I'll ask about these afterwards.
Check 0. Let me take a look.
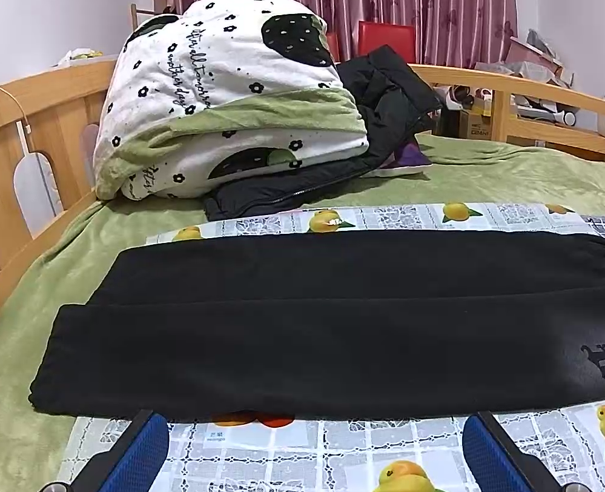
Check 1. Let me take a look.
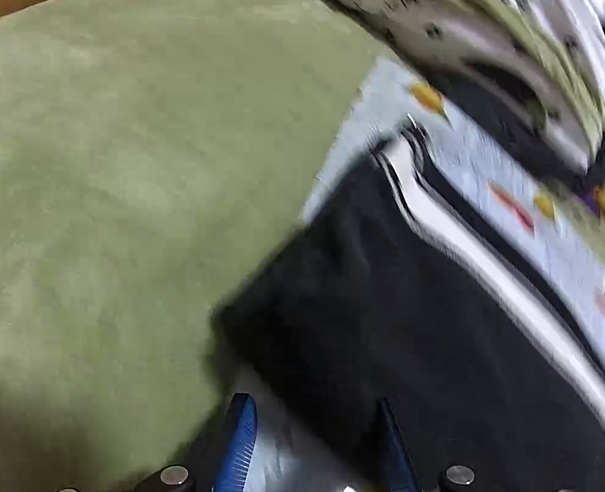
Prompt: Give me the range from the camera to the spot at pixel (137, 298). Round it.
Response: 11 cm or so.

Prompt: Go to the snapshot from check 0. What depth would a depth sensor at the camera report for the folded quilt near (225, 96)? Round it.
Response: That's 68 cm.

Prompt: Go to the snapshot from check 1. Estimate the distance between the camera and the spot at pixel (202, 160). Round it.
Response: Approximately 16 cm.

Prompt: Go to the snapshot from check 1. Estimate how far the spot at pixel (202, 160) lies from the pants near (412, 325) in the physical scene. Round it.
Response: Approximately 12 cm.

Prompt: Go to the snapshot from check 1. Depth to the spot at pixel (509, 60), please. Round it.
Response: 48 cm or so.

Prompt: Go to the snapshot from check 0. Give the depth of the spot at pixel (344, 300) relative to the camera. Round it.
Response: Depth: 42 cm.

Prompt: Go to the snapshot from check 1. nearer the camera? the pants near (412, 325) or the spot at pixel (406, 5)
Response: The pants near (412, 325) are closer.

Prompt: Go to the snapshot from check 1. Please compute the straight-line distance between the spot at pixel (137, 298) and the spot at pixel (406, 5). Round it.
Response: Somewhere around 61 cm.

